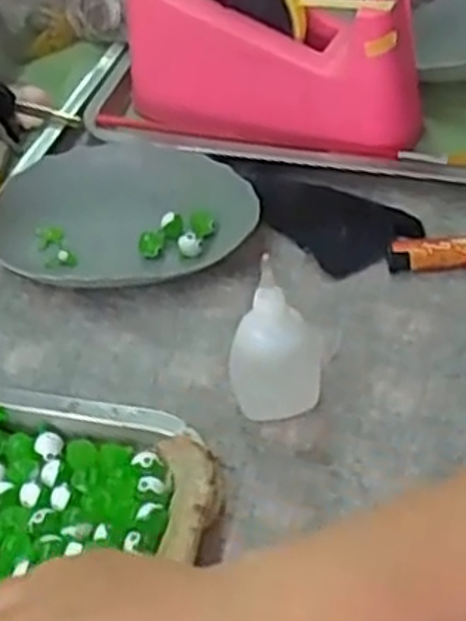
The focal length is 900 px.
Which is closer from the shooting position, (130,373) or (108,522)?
(108,522)

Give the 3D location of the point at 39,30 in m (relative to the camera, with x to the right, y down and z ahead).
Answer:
(-0.153, -0.221, 0.693)

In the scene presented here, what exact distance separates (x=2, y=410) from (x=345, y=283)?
207 millimetres

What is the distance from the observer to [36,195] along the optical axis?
56.5 centimetres

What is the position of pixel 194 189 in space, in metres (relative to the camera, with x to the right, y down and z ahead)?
(-0.024, -0.076, 0.561)

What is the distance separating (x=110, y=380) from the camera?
0.48 metres

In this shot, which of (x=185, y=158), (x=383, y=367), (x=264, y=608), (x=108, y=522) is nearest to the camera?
(x=264, y=608)

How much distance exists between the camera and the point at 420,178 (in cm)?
56.0

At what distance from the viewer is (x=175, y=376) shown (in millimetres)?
486

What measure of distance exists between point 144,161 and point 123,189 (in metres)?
0.02

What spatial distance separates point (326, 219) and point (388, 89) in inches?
3.54

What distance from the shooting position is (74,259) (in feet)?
1.80

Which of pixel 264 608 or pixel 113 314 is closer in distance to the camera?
pixel 264 608

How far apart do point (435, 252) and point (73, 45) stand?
1.178 ft

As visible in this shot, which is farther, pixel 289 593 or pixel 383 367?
pixel 383 367

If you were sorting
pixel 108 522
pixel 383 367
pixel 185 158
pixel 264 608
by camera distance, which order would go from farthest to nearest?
1. pixel 185 158
2. pixel 383 367
3. pixel 108 522
4. pixel 264 608

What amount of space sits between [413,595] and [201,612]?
76 millimetres

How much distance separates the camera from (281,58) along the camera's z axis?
565mm

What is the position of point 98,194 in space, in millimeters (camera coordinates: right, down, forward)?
(-86, -74, 566)

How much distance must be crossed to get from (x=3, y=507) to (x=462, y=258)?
0.29 meters

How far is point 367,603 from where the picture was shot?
0.32m

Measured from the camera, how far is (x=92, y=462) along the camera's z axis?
439 mm

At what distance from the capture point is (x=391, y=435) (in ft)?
1.50
